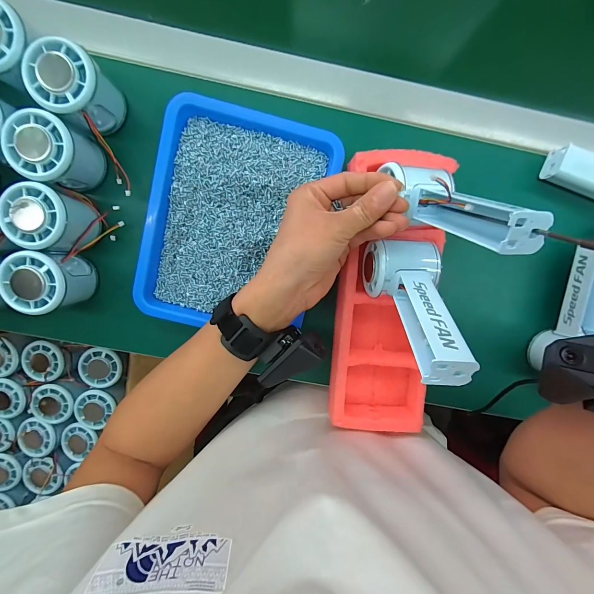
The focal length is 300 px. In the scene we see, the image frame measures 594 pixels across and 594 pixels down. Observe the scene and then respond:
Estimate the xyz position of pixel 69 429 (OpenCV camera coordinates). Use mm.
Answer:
(-323, 189, 429)

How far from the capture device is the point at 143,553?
6.78 inches

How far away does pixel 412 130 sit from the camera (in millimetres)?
328

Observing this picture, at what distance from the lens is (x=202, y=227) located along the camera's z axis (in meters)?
0.31

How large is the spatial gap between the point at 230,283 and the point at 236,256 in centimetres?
2.9

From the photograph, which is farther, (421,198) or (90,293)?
(90,293)

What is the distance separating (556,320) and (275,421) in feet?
1.07

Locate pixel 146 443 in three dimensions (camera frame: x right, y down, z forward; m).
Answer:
(-0.135, 0.130, 0.269)

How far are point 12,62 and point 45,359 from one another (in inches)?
13.23

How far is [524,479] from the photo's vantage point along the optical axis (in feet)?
0.89

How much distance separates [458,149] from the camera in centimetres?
34.1

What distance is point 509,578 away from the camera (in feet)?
0.58

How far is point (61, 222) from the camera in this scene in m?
0.27

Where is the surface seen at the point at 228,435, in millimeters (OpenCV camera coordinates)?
(-64, 129, 279)

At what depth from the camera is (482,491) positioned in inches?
9.65

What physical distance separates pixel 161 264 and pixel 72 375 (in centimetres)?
24.4

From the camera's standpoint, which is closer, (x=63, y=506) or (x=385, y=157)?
(x=63, y=506)

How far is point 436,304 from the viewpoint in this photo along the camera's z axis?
0.23 metres

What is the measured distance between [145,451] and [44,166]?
0.867 feet

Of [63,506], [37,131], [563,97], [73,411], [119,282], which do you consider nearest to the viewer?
[63,506]

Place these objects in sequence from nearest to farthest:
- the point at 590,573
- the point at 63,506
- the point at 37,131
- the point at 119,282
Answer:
the point at 590,573, the point at 63,506, the point at 37,131, the point at 119,282

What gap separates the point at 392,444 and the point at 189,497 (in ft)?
0.63
